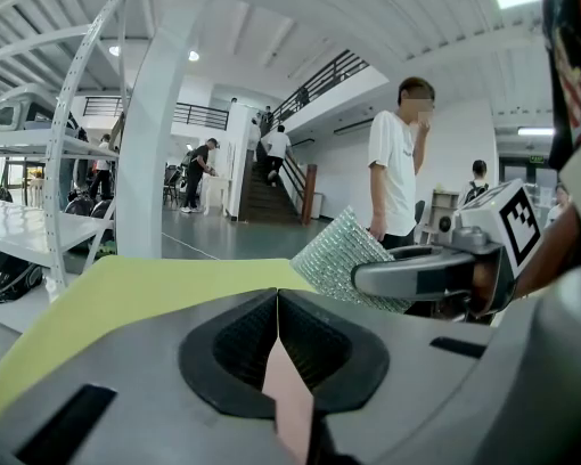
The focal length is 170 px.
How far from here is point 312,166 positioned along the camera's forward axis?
3.248m

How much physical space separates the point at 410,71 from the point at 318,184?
3.332 metres

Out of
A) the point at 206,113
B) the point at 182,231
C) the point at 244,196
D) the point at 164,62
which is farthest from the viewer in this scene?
the point at 206,113

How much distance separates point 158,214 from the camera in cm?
88.7

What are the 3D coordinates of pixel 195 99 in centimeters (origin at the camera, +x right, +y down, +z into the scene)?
(-312.4, -435.3, 415.3)

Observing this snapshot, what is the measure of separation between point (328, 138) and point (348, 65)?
193.8cm

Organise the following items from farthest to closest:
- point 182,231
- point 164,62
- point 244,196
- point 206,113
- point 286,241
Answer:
point 206,113
point 244,196
point 286,241
point 182,231
point 164,62

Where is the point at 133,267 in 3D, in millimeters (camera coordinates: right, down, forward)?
(-409, 109, 355)

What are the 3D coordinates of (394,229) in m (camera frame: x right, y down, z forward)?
(0.599, -0.003, 0.930)

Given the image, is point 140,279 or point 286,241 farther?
point 286,241

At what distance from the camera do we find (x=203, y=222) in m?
2.425

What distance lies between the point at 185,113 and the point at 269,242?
17.517 ft

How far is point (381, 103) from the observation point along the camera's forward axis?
2402 millimetres

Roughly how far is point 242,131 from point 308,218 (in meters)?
2.100

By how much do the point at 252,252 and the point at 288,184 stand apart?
2936 mm

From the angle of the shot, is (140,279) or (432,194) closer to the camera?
(140,279)

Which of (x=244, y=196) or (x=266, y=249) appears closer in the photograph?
(x=266, y=249)

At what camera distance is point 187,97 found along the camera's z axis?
4.002 m

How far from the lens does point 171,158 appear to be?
4.588 meters

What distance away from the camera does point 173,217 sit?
7.765 ft

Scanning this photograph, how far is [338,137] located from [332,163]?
680 millimetres

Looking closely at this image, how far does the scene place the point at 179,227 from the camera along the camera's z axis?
6.602 feet

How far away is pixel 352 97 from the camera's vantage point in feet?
7.169
